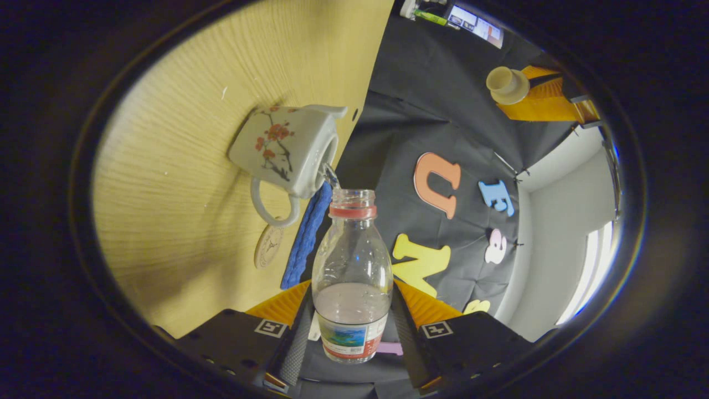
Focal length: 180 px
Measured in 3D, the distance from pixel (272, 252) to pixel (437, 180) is 34.5 inches.
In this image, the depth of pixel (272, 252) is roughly 10.9 inches.
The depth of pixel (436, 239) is 31.0 inches.
